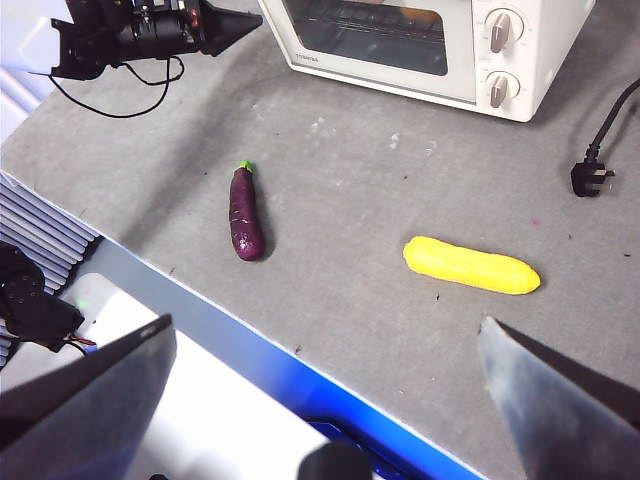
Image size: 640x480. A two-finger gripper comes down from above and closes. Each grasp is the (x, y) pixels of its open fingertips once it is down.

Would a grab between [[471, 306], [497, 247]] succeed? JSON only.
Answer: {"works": true}

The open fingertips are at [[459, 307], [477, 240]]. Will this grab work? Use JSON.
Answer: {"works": true}

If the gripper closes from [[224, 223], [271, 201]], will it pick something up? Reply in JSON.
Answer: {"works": true}

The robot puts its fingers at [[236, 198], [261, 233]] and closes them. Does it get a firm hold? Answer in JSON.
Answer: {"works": false, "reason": "too_narrow"}

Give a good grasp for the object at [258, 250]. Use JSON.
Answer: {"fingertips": [[223, 221], [274, 209]]}

